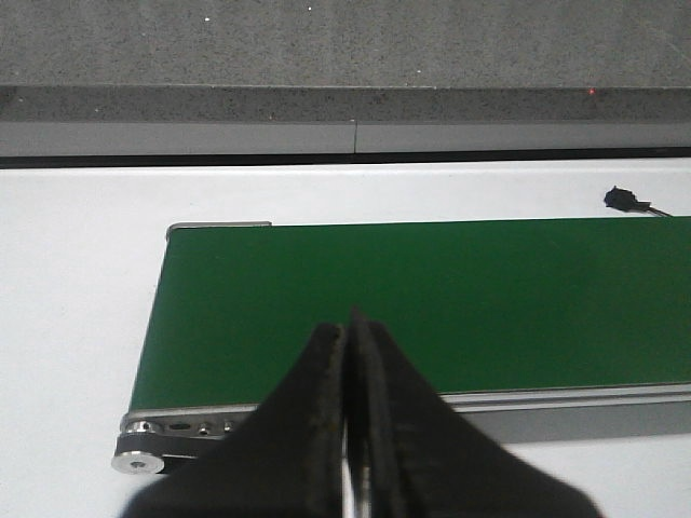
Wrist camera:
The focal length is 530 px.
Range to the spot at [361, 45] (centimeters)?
I'd say 58 cm.

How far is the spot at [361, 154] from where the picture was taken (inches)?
Looks like 23 in.

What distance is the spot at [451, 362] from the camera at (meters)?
That's 0.33 m.

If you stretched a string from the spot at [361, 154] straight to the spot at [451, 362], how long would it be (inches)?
About 12 in apart.

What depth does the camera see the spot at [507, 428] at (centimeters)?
The depth is 37 cm.

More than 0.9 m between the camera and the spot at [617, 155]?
No

